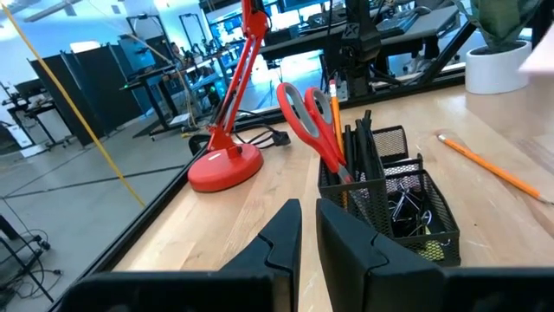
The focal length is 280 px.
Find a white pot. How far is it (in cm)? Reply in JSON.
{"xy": [495, 77], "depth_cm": 50.3}
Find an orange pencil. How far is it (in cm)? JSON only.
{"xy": [516, 182], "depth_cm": 29.9}
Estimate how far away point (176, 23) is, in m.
4.421
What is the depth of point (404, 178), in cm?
31.9
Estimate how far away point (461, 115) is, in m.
0.480
